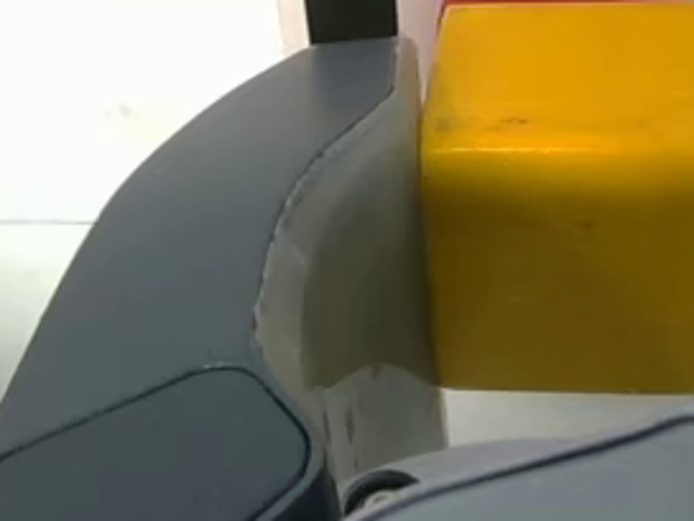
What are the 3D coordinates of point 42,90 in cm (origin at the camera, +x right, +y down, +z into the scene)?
(-6.5, -3.6, 21.4)

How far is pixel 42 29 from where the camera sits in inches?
8.05

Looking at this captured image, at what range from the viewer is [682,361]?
122mm

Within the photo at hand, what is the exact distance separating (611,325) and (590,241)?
12 mm

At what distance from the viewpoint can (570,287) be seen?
11.9 cm

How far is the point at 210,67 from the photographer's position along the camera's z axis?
205 mm

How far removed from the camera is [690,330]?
0.120 m

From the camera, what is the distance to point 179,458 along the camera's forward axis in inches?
2.84

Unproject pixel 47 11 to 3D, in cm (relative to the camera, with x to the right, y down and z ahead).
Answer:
(-6.1, -5.0, 20.2)

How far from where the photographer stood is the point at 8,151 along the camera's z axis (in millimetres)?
226

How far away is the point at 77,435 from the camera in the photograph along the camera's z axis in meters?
0.075

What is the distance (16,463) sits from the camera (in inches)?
2.91

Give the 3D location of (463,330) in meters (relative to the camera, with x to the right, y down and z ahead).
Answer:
(0.015, 0.009, 0.126)
